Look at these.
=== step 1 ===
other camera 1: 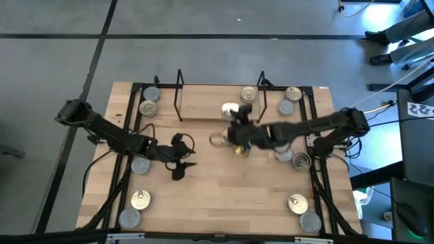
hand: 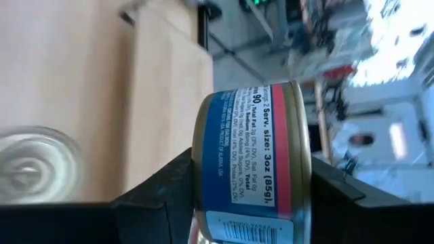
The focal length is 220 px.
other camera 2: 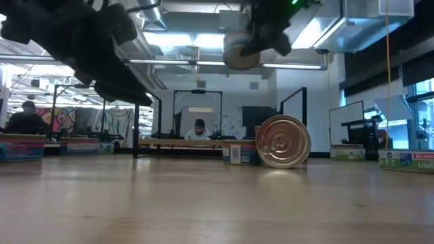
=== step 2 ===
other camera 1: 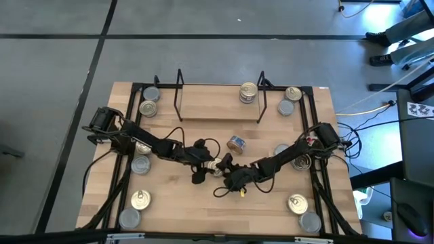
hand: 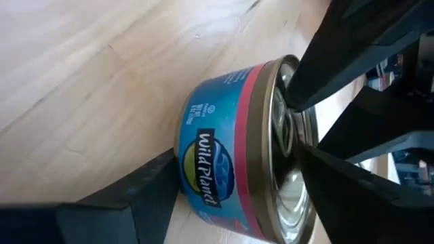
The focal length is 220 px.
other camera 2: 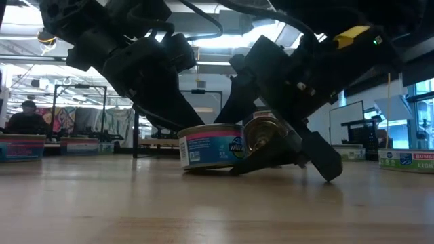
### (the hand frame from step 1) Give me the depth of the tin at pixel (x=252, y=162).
0.08 m

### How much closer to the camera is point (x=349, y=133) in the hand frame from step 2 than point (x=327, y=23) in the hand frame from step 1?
3.17 m

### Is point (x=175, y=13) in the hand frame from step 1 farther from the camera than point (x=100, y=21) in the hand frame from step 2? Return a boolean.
True

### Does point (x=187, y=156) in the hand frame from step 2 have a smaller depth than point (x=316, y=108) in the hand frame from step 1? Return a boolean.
True

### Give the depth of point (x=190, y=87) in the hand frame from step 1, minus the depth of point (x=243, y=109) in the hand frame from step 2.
0.32 m

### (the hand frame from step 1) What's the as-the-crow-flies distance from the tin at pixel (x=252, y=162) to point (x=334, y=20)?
4.02 m

